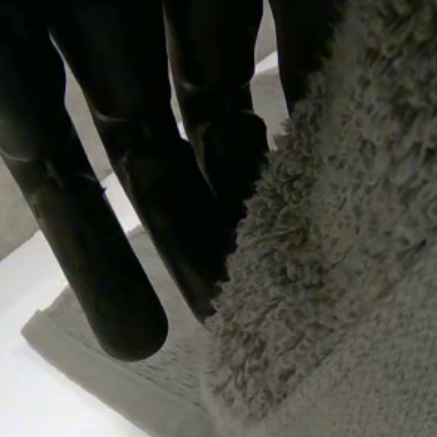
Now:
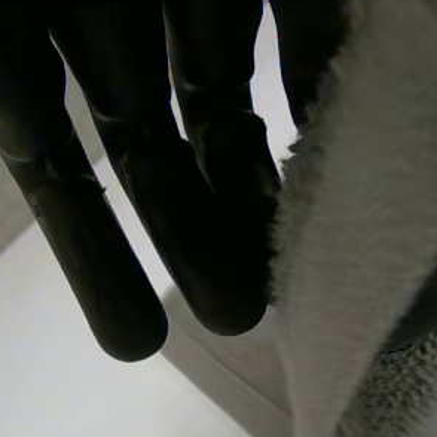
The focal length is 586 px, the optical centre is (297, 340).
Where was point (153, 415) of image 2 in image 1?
out of view
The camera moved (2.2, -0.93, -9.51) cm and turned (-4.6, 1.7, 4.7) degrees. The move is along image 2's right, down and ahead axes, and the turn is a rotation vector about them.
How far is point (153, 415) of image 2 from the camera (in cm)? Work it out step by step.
Same point in image 1: out of view, so can't triangulate
Depth by eye ≈ 31.6 cm
